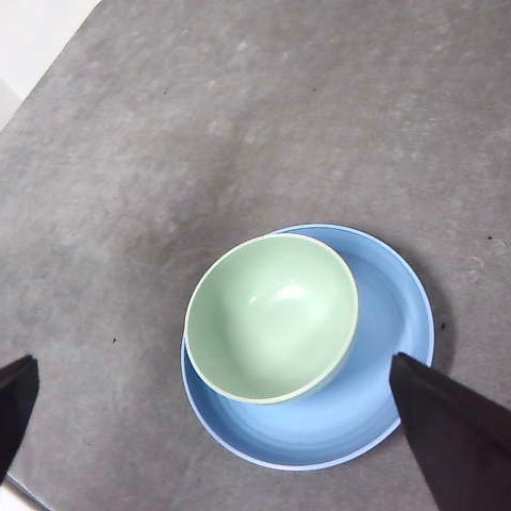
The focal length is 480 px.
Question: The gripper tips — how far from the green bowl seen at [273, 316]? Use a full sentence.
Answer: The green bowl seen at [273, 316] is located 29.6 centimeters from the end effector's fingertips.

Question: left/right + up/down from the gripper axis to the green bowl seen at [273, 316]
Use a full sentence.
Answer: The in-plane displacement from the gripper axis to the green bowl seen at [273, 316] amounts to 5.1 centimeters to the right and 12.8 centimeters down.

